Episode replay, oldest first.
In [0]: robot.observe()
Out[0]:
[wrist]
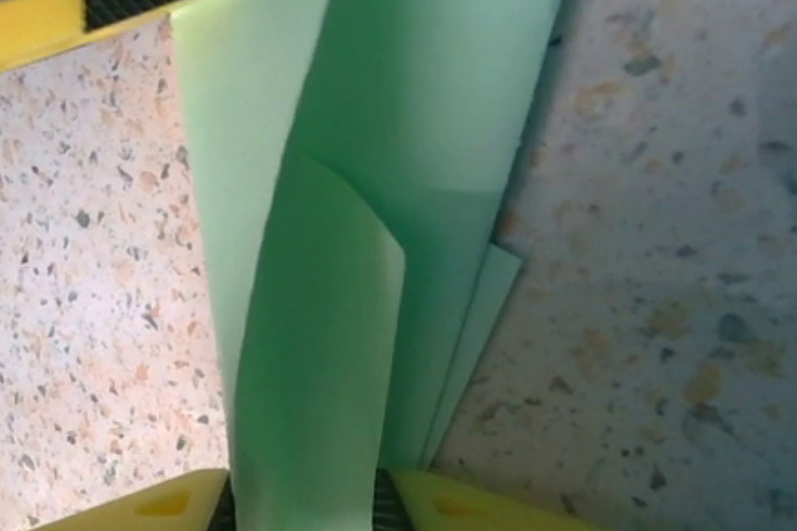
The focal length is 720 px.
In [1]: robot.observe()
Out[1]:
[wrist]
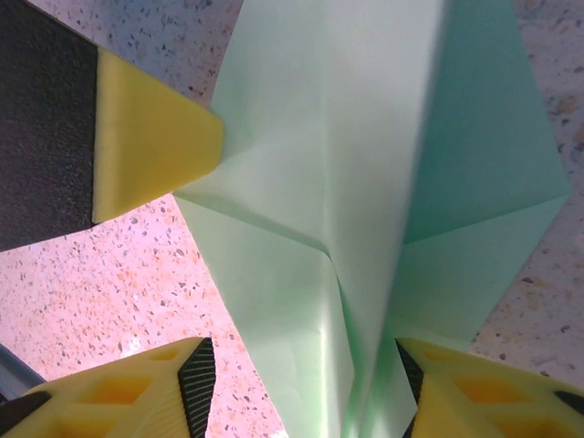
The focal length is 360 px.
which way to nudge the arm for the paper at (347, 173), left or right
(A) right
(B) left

A

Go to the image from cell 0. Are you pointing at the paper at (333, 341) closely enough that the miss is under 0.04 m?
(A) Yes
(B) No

A

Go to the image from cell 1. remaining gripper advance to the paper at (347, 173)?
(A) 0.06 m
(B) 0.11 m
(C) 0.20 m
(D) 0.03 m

D

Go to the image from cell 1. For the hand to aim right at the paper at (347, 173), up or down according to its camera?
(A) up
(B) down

A

